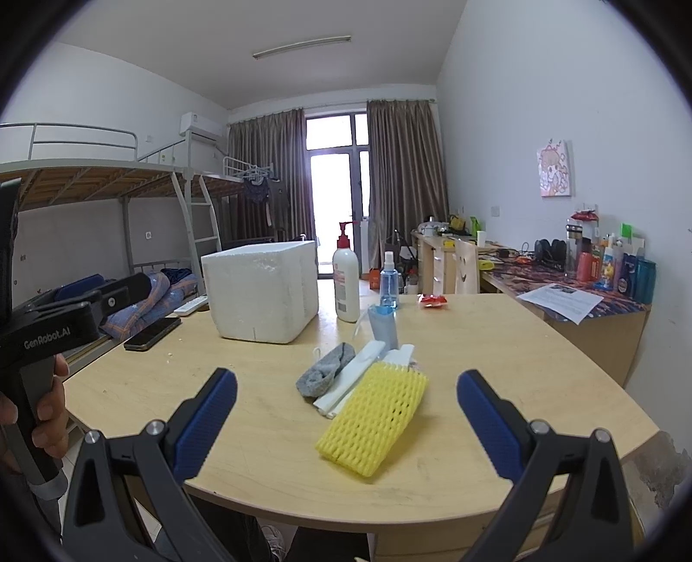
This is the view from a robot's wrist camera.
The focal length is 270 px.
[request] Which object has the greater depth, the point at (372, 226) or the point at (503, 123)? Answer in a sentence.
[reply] The point at (372, 226) is further away.
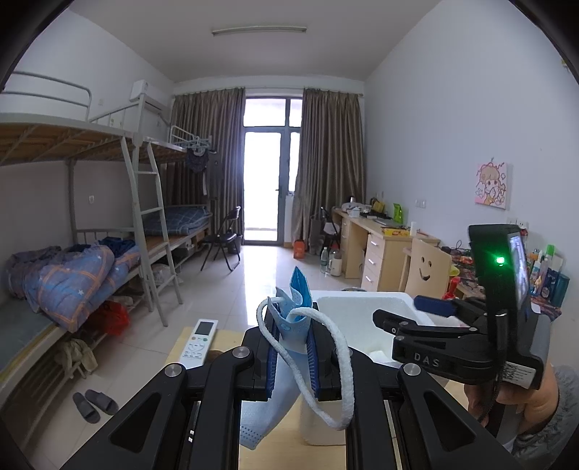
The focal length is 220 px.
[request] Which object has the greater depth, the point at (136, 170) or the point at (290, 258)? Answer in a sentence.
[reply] The point at (290, 258) is further away.
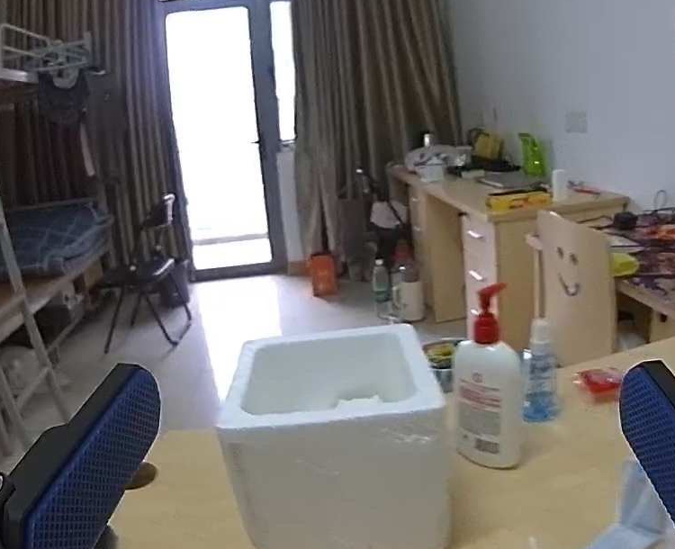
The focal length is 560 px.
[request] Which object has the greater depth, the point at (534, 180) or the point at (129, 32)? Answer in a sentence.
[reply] The point at (129, 32) is further away.
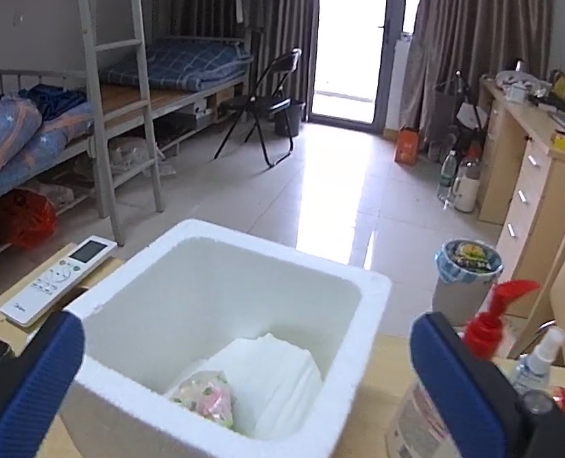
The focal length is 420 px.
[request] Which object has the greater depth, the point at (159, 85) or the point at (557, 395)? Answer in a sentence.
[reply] The point at (159, 85) is further away.
